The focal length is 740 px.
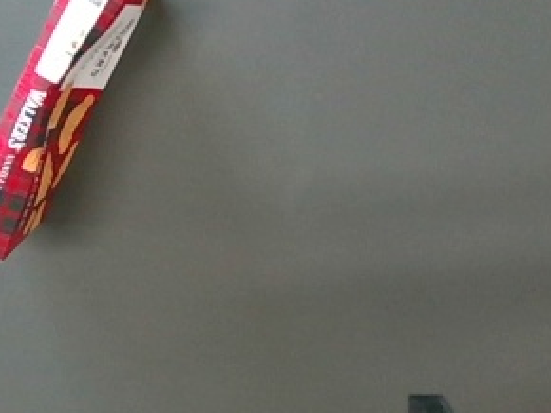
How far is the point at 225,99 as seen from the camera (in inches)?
22.16

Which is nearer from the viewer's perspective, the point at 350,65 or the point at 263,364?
the point at 350,65

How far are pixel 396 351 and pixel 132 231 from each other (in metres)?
0.24

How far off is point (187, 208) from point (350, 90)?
0.515 feet

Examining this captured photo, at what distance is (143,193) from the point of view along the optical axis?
1.892 ft

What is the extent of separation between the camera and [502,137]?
22.76 inches

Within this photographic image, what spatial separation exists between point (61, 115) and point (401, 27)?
0.26 metres

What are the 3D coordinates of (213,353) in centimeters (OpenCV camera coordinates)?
(-5.1, 11.9, 60.7)

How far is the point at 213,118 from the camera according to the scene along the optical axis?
1.857ft

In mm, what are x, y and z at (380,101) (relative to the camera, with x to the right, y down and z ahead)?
(81, -81, 568)

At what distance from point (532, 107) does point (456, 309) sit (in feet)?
0.56

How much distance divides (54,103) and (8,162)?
4.9cm

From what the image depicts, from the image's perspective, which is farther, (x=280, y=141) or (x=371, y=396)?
(x=371, y=396)

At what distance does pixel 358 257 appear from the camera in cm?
59.5

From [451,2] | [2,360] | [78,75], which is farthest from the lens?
[2,360]

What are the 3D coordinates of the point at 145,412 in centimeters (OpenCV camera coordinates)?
(-10.9, 16.9, 61.6)

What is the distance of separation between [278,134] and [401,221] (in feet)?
0.39

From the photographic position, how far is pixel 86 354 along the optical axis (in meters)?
0.60

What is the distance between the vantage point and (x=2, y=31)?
538 millimetres

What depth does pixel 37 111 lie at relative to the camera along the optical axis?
451 millimetres

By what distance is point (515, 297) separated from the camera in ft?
2.00

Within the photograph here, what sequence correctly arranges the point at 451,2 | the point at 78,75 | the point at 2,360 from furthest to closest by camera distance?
1. the point at 2,360
2. the point at 451,2
3. the point at 78,75

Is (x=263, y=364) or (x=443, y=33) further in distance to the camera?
(x=263, y=364)
